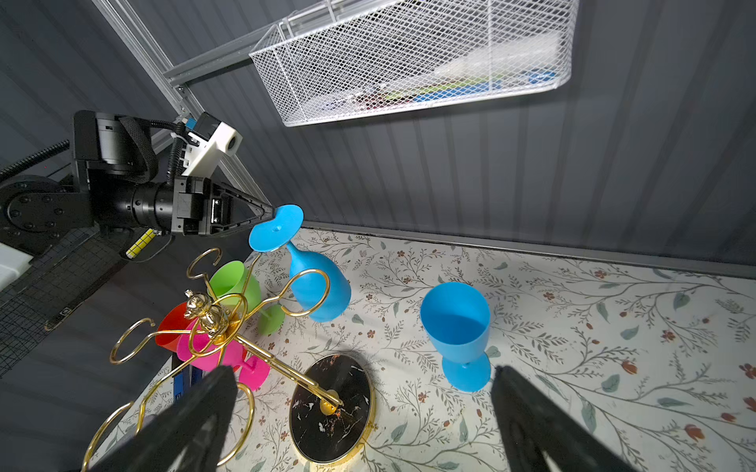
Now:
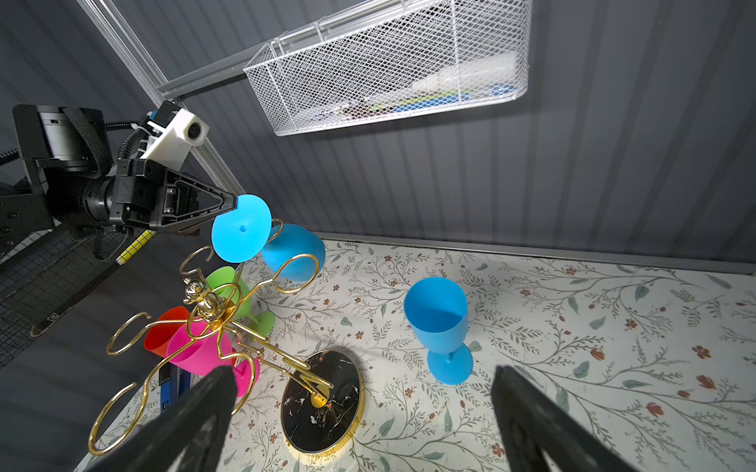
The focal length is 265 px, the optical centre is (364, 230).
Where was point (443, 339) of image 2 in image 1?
[463, 351]
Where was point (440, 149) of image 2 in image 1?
[460, 140]
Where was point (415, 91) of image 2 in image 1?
[439, 78]
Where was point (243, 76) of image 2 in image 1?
[250, 61]
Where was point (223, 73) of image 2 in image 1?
[229, 57]
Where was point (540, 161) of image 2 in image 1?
[574, 154]
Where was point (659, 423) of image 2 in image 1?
[699, 447]
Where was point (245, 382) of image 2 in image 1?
[254, 379]
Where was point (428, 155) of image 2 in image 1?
[448, 146]
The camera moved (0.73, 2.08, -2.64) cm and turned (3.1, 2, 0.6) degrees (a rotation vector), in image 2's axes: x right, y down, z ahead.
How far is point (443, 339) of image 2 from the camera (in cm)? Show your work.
In image 1: (463, 351)
Lens distortion: small
With the camera's turn undone = (463, 351) rotated by (-3.1, -2, -0.6) degrees = (456, 366)
Parallax in y = 366 - 339 = 27 px
Pixels from centre = 366 - 230 = 136 px
Depth = (focal length * move down - pixels from centre * move ahead) / parallax = (265 * 2.08 - 136 * (-2.64)) / 27 = (551.2 - (-359.04)) / 27 = 910.24 / 27 = 33.7 cm
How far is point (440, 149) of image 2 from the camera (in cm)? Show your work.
In image 1: (460, 140)
Lens distortion: small
With the camera's turn undone = (460, 140) rotated by (-3.1, -2, -0.6) degrees = (447, 156)
Parallax in x = 447 - 440 = 7 px, too small to triangulate
Depth ≈ 51.1 cm
